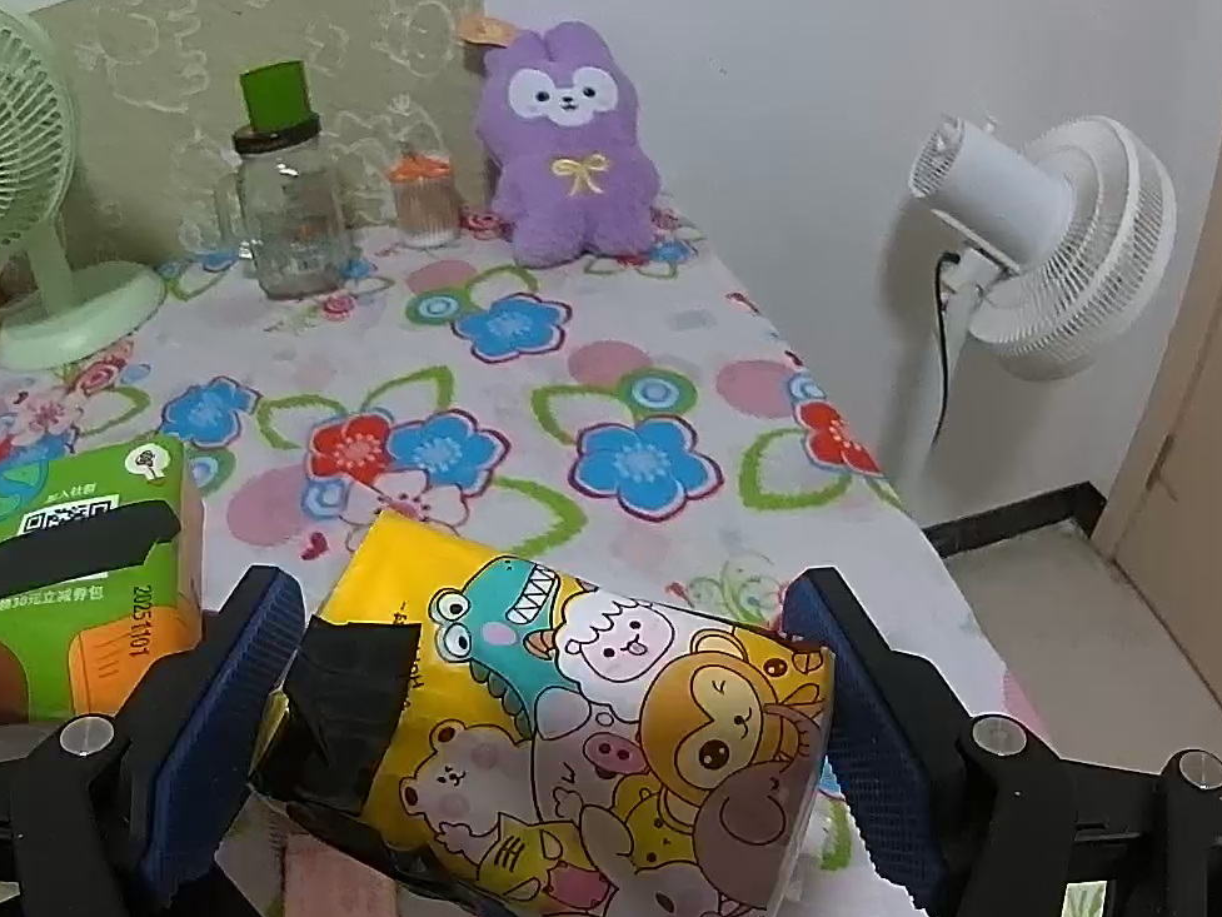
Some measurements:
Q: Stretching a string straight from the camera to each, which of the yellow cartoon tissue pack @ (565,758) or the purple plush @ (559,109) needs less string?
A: The yellow cartoon tissue pack.
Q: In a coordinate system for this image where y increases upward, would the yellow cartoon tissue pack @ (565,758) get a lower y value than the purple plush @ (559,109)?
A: Yes.
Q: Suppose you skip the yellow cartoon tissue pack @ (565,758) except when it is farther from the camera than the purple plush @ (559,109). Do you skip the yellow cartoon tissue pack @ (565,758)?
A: Yes.
